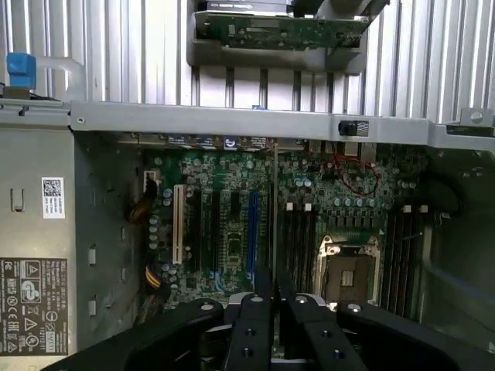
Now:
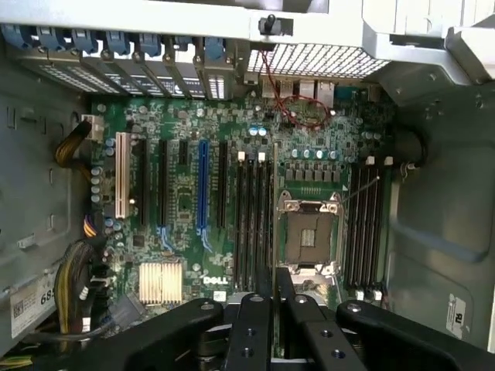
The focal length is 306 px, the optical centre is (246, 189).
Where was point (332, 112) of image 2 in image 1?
[373, 164]
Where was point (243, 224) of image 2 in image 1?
[288, 267]
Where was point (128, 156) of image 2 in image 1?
[183, 206]
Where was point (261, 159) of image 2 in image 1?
[307, 209]
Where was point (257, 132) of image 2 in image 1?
[303, 183]
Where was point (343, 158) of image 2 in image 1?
[380, 205]
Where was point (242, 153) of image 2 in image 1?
[290, 204]
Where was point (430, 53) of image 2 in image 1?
[481, 141]
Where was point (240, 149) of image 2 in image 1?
[286, 198]
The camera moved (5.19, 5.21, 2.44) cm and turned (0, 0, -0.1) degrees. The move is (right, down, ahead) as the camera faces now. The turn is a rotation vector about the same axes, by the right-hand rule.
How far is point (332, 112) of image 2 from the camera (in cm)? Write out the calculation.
Match in image 1: (373, 164)
Lens distortion: small
Without the rotation = (373, 164) rotated by (0, 0, 0.1) degrees = (373, 164)
Shift in y = 164 - 112 = 52 px
Pixels from centre = 164 - 189 = -25 px
Depth = (focal length * move down - pixels from centre * move ahead) / shift = (306 * 5.21 - (-25) * 2.44) / 52 = (1594.26 - (-61)) / 52 = 1655.26 / 52 = 31.8 cm
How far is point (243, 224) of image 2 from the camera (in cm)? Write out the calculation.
Match in image 1: (288, 267)
Lens distortion: small
Without the rotation = (288, 267) rotated by (0, 0, 0.1) degrees = (288, 267)
Shift in x = 288 - 243 = 45 px
Pixels from centre = 288 - 246 = 42 px
Depth = (focal length * move right - pixels from centre * move ahead) / shift = (306 * 5.19 - 42 * 2.44) / 45 = (1588.14 - 102.48) / 45 = 1485.66 / 45 = 33.0 cm
